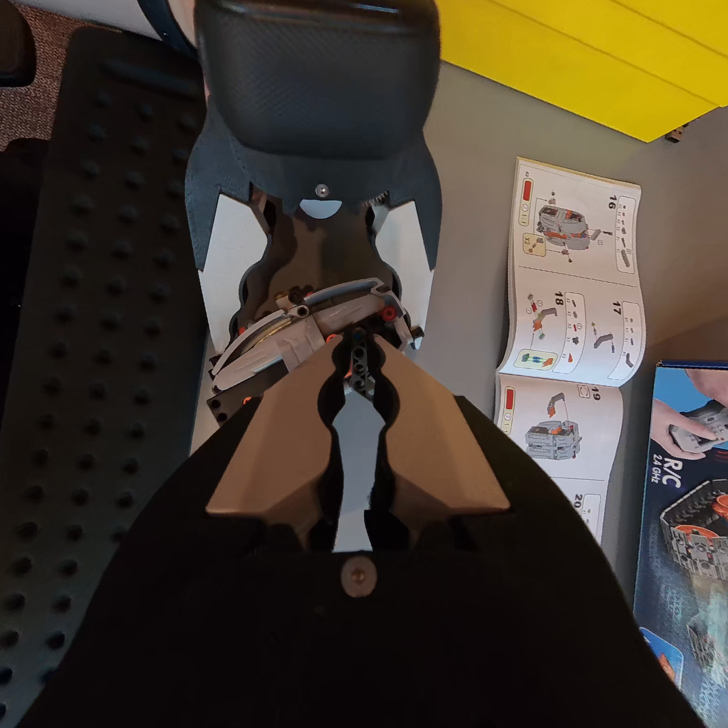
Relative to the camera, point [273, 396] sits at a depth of 10 cm.
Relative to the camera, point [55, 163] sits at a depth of 18 cm.
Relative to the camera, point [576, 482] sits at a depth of 27 cm.
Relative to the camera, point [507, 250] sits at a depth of 26 cm.
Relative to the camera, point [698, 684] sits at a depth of 23 cm.
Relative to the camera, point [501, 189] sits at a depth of 26 cm.
